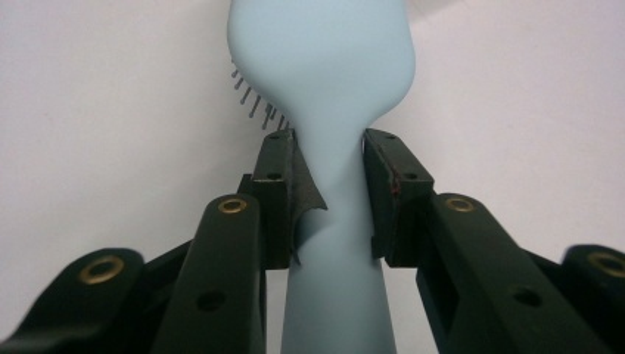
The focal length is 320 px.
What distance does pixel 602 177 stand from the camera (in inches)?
7.08

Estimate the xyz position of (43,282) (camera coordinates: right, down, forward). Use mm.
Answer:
(-123, 48, 145)

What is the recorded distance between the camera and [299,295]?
0.266 feet

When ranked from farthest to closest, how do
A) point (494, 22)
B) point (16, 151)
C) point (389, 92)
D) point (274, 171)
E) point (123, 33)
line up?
point (494, 22) > point (123, 33) > point (16, 151) > point (389, 92) > point (274, 171)

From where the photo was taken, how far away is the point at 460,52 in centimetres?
19.6

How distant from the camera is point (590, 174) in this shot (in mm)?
180

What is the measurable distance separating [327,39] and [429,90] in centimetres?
11.1

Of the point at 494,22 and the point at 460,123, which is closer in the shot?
the point at 460,123

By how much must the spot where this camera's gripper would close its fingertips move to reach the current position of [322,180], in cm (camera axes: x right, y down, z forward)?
(-0.2, 0.6, -1.5)

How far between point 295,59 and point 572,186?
0.175 m

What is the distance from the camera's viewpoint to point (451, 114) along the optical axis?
184mm

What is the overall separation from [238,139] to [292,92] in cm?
8.1

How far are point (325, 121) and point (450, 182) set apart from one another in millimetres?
107

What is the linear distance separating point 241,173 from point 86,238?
0.079 meters

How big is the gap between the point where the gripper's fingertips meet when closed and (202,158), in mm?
85

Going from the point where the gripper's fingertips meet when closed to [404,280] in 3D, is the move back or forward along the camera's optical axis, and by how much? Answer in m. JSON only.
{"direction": "forward", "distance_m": 0.048}

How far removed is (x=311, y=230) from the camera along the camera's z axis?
8.8 centimetres

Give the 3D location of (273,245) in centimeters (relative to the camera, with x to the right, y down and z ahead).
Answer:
(-1.0, 1.7, 7.8)

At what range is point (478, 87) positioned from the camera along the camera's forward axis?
7.48 inches

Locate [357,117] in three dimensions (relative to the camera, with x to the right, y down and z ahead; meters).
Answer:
(0.013, -0.018, 0.095)

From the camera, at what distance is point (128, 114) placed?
0.556 ft

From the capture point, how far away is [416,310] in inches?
6.02

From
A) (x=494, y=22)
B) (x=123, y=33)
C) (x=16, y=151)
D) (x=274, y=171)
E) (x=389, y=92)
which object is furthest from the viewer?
(x=494, y=22)

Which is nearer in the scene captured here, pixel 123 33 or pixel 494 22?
pixel 123 33

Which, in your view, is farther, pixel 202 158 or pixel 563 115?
pixel 563 115

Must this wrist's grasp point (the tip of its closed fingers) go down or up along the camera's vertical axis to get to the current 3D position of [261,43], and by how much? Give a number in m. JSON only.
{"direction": "up", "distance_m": 0.037}

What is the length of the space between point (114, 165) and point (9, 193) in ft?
0.160
